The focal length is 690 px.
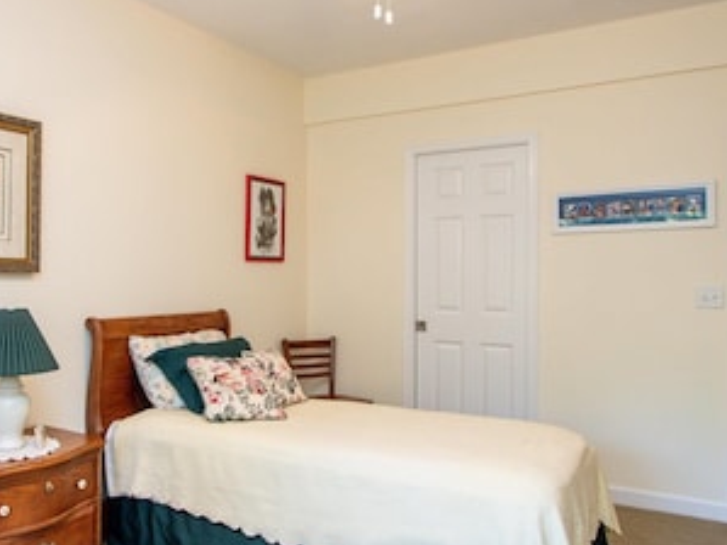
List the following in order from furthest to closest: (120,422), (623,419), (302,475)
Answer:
(623,419)
(120,422)
(302,475)

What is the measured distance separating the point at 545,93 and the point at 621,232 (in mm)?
892

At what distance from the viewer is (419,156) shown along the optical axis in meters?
4.51

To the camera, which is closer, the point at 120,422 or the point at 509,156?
the point at 120,422

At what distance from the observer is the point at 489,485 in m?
2.29

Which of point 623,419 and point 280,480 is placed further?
point 623,419

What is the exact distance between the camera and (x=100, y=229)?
311 centimetres

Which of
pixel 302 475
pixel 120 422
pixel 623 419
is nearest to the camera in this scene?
pixel 302 475

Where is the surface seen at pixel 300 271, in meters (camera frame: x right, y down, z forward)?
(-0.47, -0.01, 4.76)

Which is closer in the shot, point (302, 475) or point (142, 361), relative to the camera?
point (302, 475)

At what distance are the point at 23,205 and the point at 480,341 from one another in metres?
2.78

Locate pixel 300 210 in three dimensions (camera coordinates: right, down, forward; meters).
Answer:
(-0.46, -0.43, 4.73)

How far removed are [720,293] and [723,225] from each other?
1.14 feet

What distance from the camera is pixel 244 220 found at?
4128 mm

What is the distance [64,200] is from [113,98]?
1.92ft

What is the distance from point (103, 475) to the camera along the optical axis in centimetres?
290

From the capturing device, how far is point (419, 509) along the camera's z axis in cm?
235

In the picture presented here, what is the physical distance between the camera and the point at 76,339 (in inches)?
118

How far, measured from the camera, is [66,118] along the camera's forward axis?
292 cm

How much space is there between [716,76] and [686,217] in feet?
2.39

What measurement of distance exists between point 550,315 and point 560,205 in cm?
63

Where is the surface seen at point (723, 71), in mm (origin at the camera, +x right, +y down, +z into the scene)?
(1789, -1023, 3814)

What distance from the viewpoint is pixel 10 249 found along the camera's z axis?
2637 millimetres
